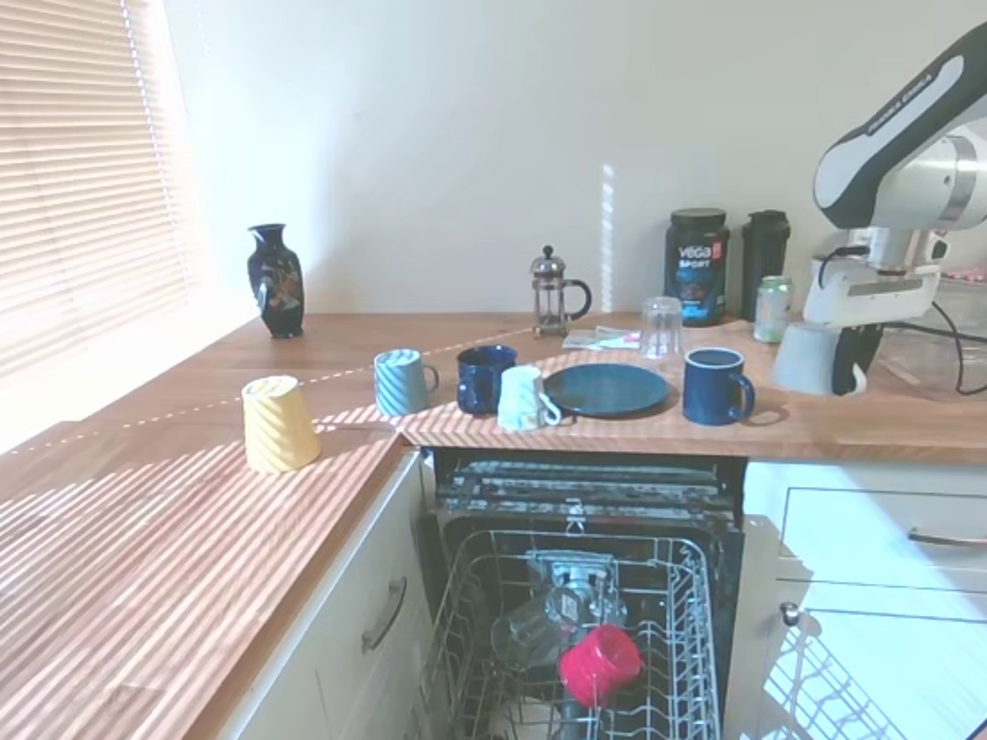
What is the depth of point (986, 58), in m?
0.57
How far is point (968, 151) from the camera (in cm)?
72.0
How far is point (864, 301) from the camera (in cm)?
86.9
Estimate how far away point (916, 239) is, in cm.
82.9
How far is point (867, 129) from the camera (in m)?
0.70
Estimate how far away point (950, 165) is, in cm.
71.7
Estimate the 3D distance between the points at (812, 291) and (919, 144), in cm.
23.3
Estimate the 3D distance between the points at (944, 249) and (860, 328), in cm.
13.5
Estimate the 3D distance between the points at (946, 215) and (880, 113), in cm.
13.8
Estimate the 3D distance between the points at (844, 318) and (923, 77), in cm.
29.9
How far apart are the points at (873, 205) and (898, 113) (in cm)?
9.6
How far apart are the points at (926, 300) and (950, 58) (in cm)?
39.4
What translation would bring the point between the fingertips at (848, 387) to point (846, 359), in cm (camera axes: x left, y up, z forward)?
1.4, 3.7, -2.3
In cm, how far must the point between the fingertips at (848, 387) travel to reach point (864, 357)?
4.7
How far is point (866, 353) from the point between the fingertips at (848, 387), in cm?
5.2
